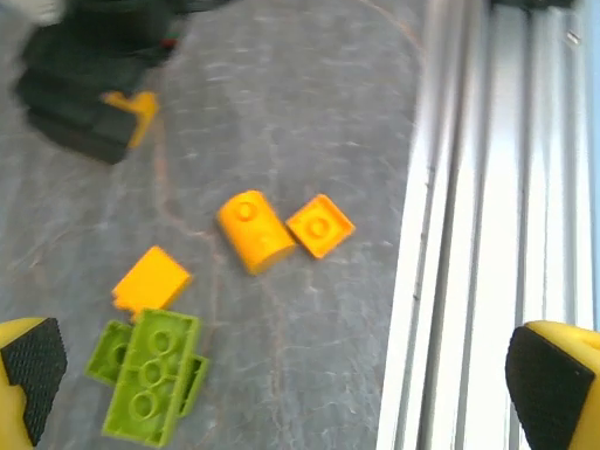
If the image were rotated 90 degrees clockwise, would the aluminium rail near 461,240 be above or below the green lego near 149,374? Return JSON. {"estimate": "below"}
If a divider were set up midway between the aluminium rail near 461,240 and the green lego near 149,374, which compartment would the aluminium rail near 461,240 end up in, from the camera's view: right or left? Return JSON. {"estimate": "right"}
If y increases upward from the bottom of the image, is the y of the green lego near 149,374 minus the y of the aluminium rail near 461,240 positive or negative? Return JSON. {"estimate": "negative"}
